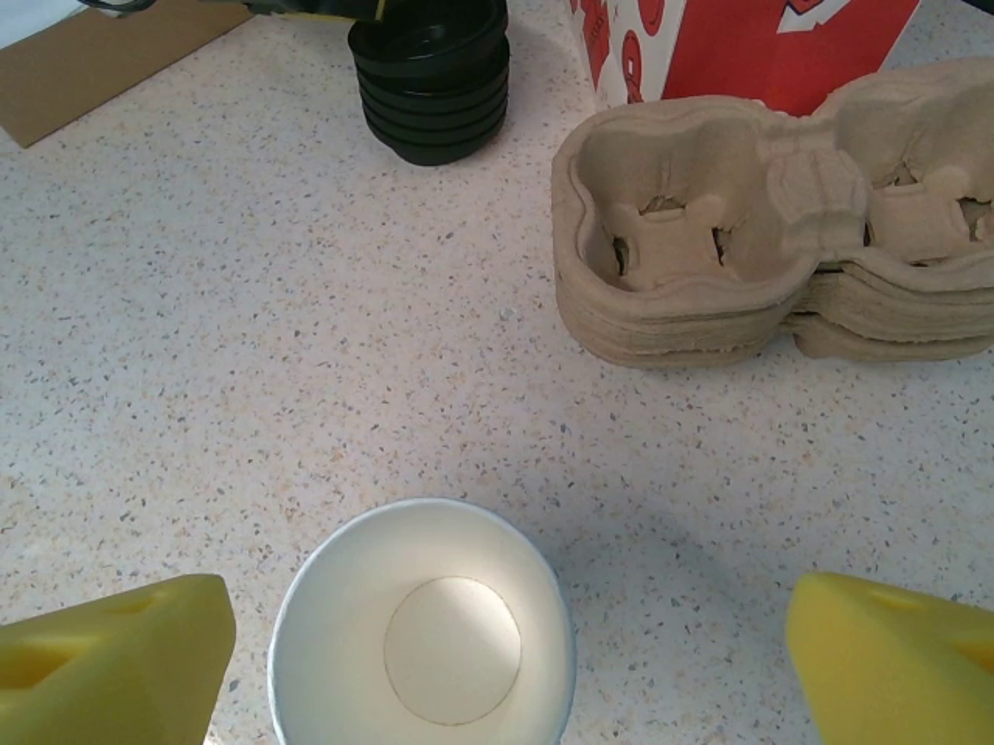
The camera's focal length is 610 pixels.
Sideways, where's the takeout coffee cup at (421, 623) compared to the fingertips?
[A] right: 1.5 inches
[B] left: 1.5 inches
B
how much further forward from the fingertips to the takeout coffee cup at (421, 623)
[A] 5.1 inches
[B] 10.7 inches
A
